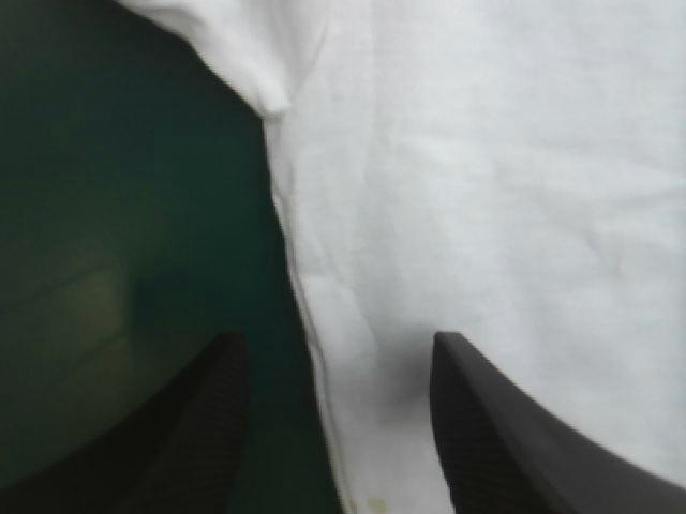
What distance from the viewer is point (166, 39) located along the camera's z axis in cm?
12.4

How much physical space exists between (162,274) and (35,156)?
4.0 centimetres

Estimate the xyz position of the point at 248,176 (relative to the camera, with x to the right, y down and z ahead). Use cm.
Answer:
(-2.2, -1.3, 12.9)

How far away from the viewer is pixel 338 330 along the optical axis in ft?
0.44

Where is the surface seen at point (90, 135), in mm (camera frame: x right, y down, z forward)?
(-59, -23, 127)

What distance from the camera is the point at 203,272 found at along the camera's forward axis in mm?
132

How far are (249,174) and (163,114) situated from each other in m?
0.03

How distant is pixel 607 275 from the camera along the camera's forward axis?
13.7 centimetres

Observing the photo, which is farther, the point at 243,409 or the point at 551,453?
the point at 243,409

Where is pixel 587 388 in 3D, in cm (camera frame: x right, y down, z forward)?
(6.5, 4.2, 14.1)

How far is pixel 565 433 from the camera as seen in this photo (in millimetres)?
78

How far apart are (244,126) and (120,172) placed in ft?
0.10

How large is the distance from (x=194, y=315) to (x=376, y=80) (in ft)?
0.24

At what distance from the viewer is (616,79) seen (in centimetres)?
13.1

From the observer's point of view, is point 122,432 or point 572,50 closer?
point 122,432

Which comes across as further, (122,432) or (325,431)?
(325,431)

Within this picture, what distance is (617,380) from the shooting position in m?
0.14

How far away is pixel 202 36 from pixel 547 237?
3.82 inches

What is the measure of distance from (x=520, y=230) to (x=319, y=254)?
0.168 feet

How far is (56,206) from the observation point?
0.13m

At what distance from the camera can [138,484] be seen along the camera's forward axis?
0.06m
